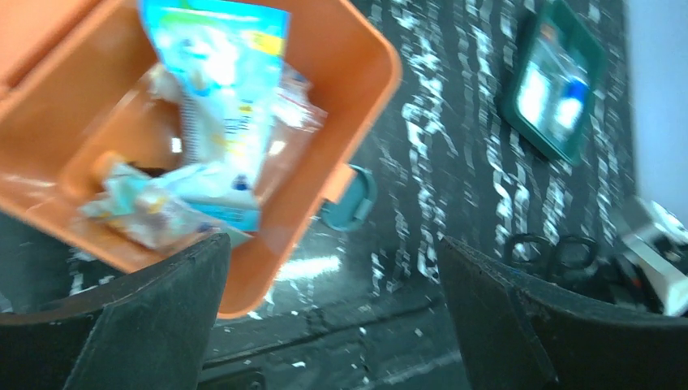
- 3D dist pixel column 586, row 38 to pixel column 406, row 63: 348 mm
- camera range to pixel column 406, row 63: 416 mm
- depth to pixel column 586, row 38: 544 mm
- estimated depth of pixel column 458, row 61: 454 mm
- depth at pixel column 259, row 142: 262 mm
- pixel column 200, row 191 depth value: 241 mm
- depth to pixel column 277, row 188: 318 mm
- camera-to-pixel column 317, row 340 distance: 362 mm
